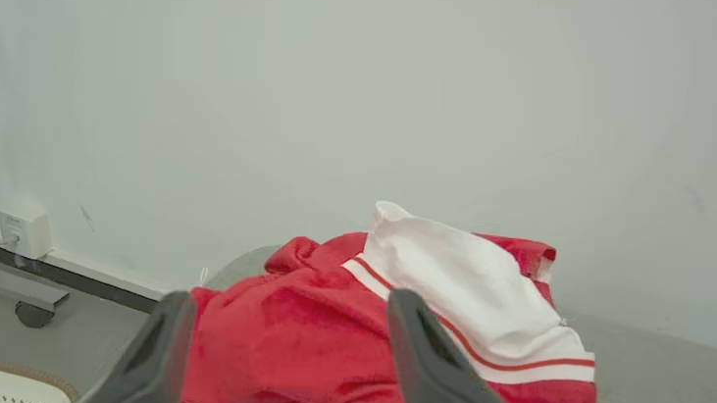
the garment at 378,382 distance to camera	0.229 m.
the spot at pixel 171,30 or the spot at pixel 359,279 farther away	The spot at pixel 171,30.
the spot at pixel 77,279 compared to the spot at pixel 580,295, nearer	The spot at pixel 580,295.
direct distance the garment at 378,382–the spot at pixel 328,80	0.503 m.
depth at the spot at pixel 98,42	0.725 m.
